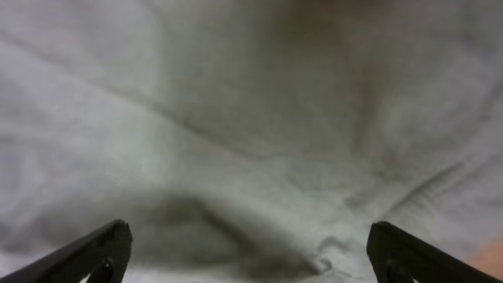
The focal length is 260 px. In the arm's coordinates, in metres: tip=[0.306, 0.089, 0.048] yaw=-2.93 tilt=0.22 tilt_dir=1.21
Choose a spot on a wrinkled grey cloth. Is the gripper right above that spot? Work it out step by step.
Wrinkled grey cloth: pixel (254, 125)
Going straight down, the gripper lands at: (262, 143)
Offset right in the picture ≈ -0.005 m
Offset up in the picture ≈ 0.011 m
Picture right, in the arm's axes = (cos(yaw), sin(yaw)) = (cos(-2.93), sin(-2.93)) = (-0.978, -0.210)
Picture up, in the arm's axes = (-sin(yaw), cos(yaw)) = (0.210, -0.978)
Move = offset right × picture right + offset up × picture up = -0.005 × (-0.978, -0.210) + 0.011 × (0.210, -0.978) = (0.007, -0.010) m
New position = tip + move = (0.306, 0.089) + (0.007, -0.010) = (0.313, 0.079) m
Length of the move = √(0.007² + (-0.010)²) = 0.012 m
Lined up (within 0.02 m)? 0.012 < 0.02, so yes
